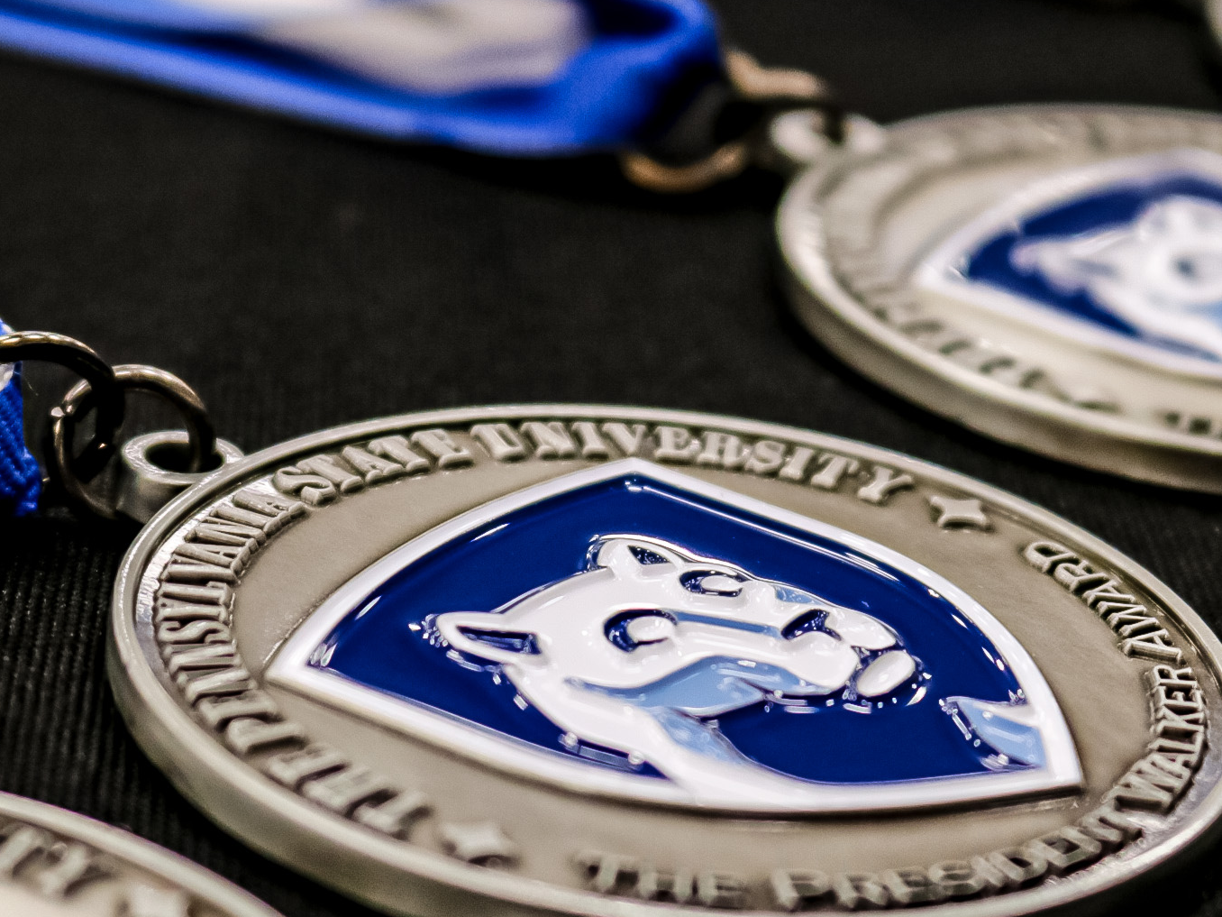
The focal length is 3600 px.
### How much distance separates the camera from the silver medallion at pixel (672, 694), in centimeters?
19.7 cm

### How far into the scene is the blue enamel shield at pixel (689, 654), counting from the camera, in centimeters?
20.0 cm

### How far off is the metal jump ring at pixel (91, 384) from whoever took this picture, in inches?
8.4 in

